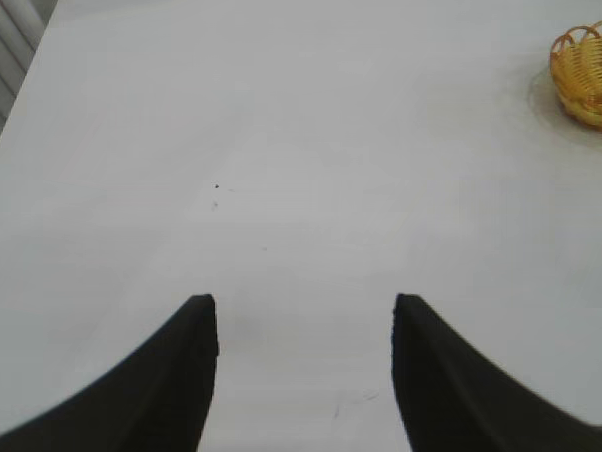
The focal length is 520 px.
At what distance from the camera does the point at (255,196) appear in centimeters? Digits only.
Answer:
42.3
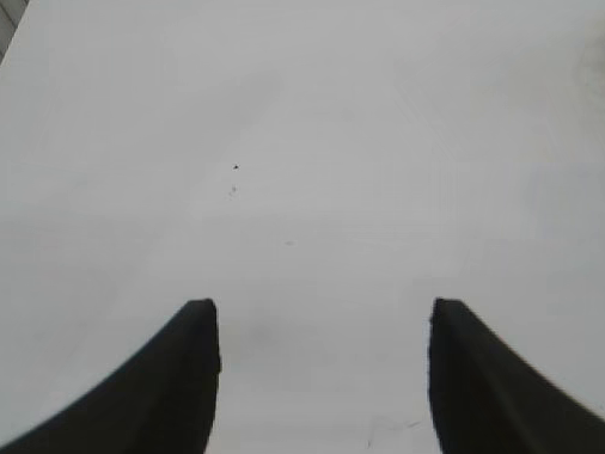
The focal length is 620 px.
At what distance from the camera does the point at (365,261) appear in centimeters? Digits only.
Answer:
38.7
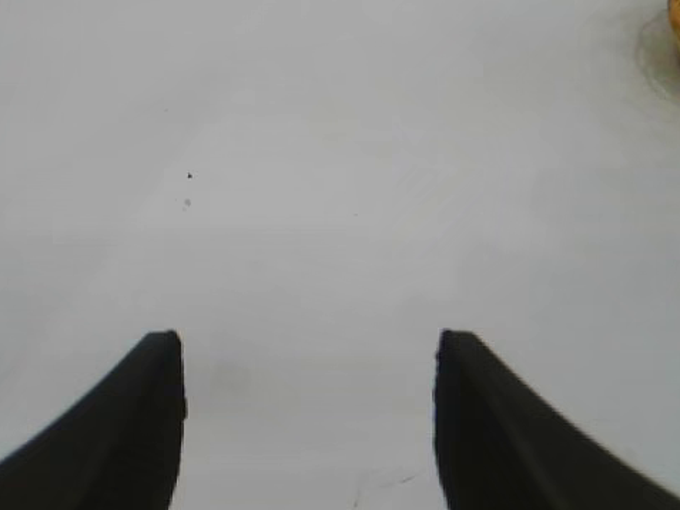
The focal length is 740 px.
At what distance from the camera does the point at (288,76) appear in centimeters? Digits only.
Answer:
47.0
